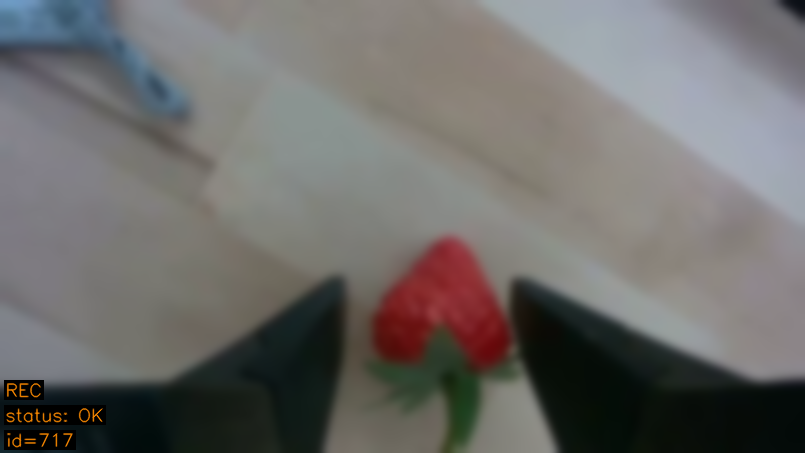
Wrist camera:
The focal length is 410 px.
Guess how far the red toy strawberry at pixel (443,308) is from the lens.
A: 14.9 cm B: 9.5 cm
B: 9.5 cm
